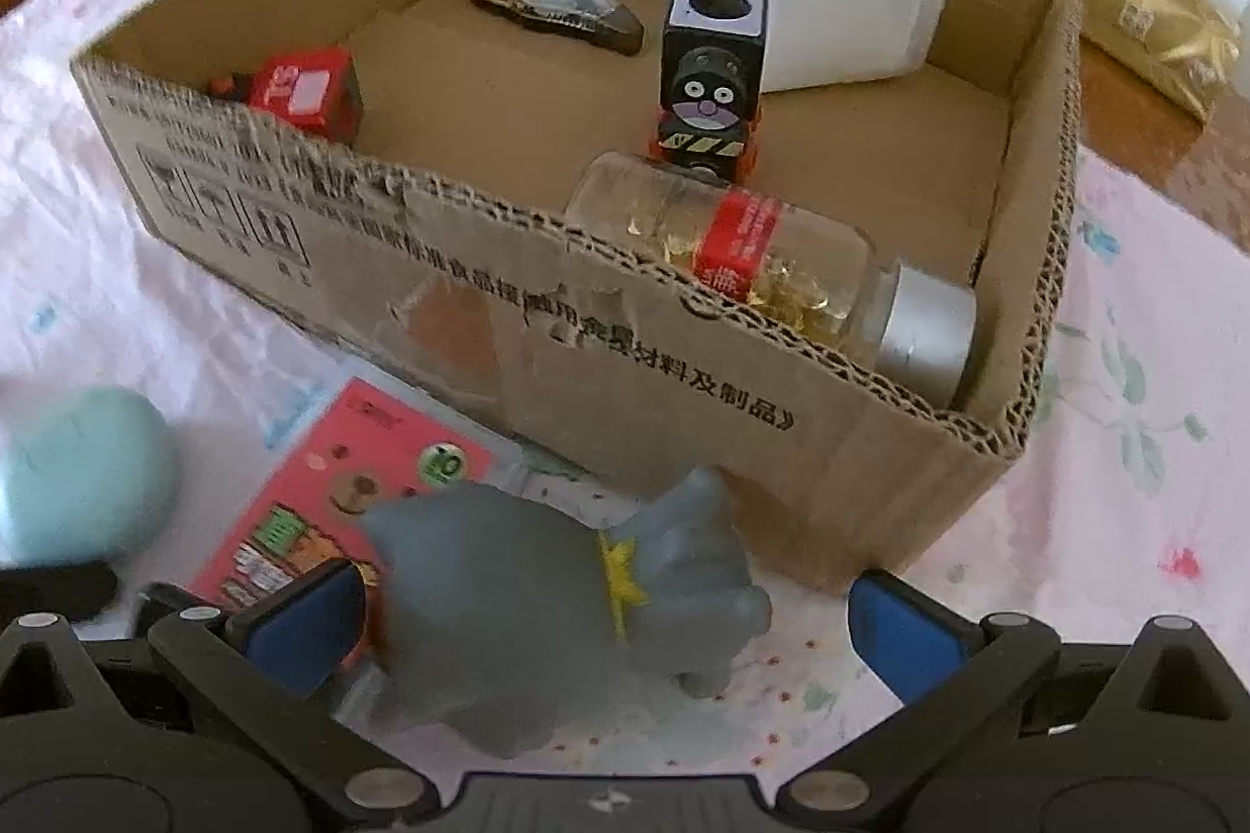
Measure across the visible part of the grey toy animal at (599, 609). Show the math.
Physical size ≈ 7.0 cm
Opposite edges: (382, 629), (767, 594)
Size in the image = √((767 − 382)² + (629 − 594)²) = 387 px
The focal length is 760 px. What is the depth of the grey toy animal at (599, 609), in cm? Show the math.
Distance from the camera = focal length × physical size / size in the image = 760 × 7.0 / 387 = 13.7 cm
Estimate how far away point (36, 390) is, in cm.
18.9
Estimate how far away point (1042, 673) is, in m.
0.07
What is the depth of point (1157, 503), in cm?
18.6
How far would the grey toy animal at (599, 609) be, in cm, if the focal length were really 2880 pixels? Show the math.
Distance from the camera = focal length × physical size / size in the image = 2880 × 7.0 / 387 = 52.1 cm
